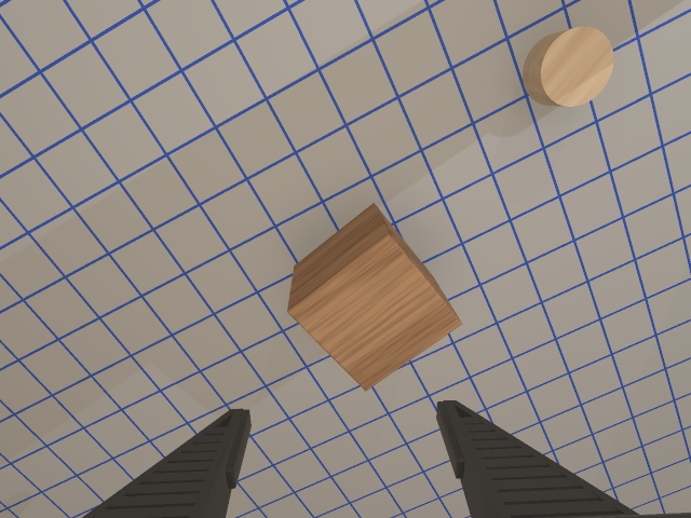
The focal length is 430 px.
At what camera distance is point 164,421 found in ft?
0.949

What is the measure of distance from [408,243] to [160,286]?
14.8 cm

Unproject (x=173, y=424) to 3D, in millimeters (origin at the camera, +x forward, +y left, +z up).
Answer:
(291, 115, -111)

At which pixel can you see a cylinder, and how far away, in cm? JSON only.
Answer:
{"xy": [568, 67], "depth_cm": 20.5}

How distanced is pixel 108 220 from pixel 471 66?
210 mm

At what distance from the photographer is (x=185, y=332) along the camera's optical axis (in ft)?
0.875

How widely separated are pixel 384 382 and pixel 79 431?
205 mm

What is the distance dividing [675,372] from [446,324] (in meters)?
0.206

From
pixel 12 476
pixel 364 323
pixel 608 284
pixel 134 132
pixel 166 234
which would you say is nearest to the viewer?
pixel 364 323

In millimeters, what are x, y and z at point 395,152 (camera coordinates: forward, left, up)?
(235, -27, 57)

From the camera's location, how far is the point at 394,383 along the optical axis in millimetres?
289

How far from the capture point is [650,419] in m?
0.312

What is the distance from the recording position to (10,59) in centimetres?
20.9

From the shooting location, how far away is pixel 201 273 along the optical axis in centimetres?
25.3

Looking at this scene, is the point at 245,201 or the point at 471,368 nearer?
the point at 245,201

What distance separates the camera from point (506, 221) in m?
0.252

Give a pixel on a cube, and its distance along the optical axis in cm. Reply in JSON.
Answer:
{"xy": [369, 299], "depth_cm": 19.9}

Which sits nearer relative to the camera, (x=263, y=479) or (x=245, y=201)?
(x=245, y=201)

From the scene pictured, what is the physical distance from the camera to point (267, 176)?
0.235 metres
